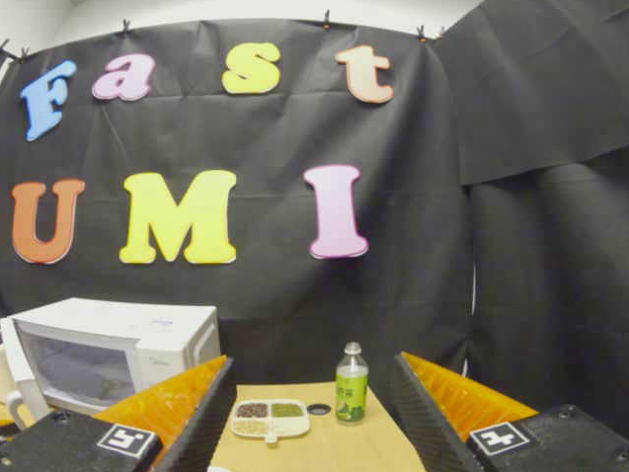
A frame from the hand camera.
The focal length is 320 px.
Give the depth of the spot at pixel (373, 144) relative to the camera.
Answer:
93.8 centimeters
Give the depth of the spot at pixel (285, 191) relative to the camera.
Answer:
90.0 centimeters
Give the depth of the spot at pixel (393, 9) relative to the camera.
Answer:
104.5 centimeters
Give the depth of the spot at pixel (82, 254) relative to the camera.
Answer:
76.2 centimeters
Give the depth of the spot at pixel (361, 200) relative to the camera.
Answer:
91.7 centimeters
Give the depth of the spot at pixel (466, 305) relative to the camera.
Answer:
94.3 centimeters
